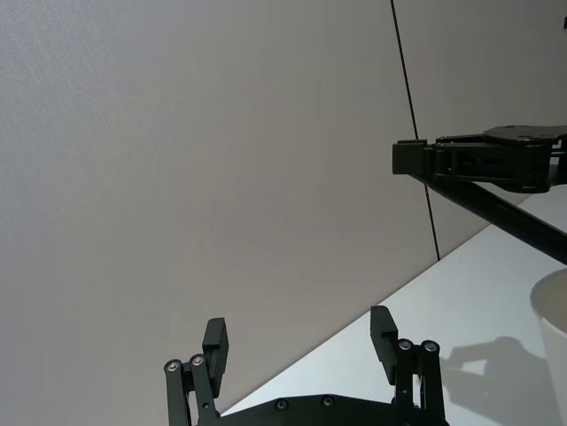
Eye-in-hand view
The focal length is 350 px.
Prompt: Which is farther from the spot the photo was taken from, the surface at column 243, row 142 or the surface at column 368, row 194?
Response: surface at column 368, row 194

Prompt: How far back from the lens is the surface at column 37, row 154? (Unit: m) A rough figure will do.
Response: 0.25

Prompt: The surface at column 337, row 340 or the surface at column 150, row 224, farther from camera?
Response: surface at column 337, row 340

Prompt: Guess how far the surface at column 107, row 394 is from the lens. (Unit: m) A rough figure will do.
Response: 0.29

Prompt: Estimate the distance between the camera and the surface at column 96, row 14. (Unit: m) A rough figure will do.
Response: 0.25

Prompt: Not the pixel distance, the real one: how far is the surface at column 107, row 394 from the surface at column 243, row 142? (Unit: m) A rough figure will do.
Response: 0.24

